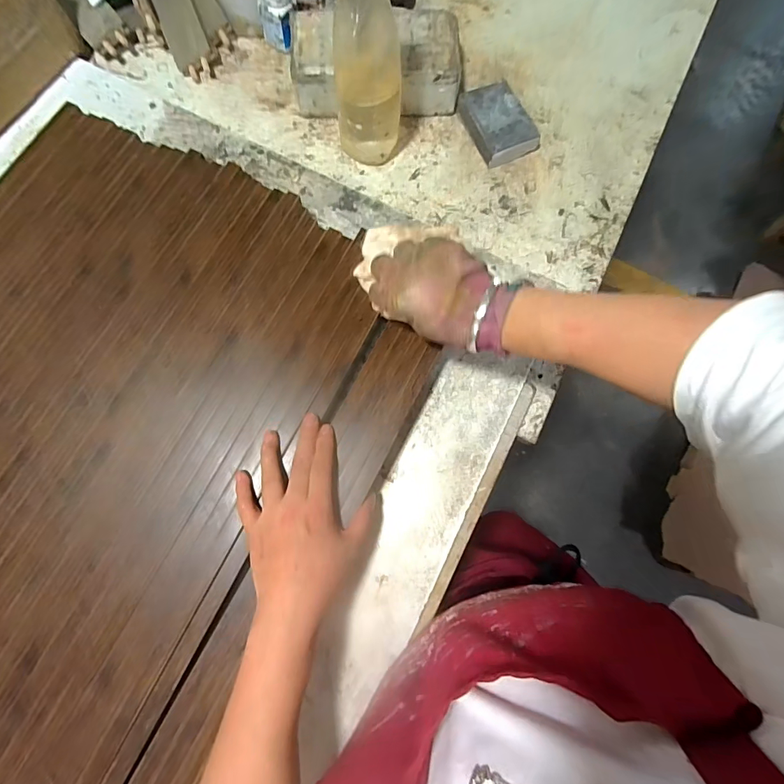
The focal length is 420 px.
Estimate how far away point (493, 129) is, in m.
0.53
